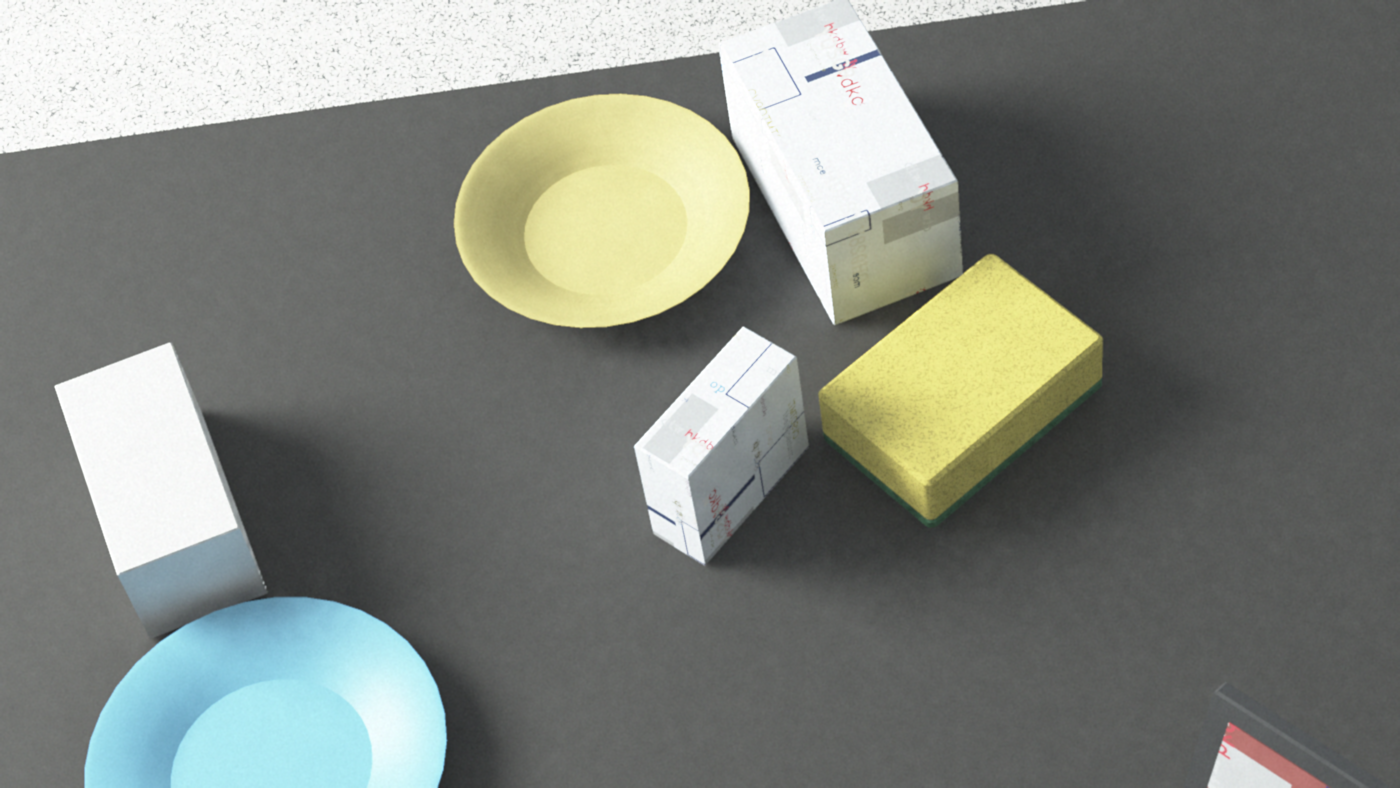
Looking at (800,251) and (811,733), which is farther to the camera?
(800,251)

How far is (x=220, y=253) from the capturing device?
1.49 meters

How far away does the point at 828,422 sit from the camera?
1.37 metres

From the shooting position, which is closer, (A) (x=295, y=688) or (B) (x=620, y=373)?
(A) (x=295, y=688)

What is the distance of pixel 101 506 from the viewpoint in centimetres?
133.9

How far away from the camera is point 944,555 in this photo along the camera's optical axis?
1.34m

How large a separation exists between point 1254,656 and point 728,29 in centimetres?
134.9

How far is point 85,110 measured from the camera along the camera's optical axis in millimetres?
2582

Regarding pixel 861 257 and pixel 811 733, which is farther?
pixel 861 257

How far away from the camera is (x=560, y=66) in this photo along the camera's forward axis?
2.55 metres

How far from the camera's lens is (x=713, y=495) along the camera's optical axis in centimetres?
132.4

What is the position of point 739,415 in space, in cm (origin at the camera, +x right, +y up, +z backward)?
(1.7, -1.0, -131.0)

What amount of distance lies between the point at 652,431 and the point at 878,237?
0.16 m

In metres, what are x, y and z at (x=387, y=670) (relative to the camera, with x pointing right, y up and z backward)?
(-0.140, -0.124, -1.324)

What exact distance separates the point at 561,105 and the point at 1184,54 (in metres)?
0.32

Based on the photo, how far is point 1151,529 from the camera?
4.396 ft

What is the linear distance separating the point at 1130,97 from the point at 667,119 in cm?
23.3
